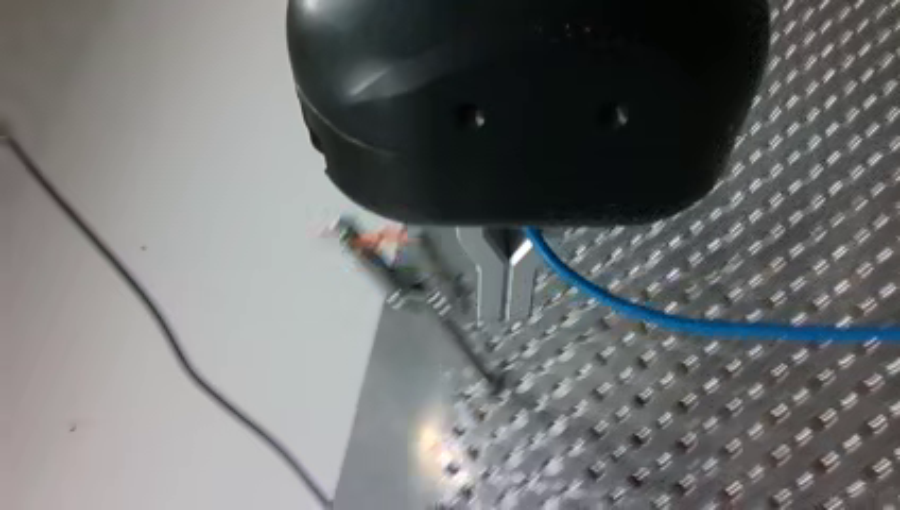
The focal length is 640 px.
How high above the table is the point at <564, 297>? About 0.0 centimetres
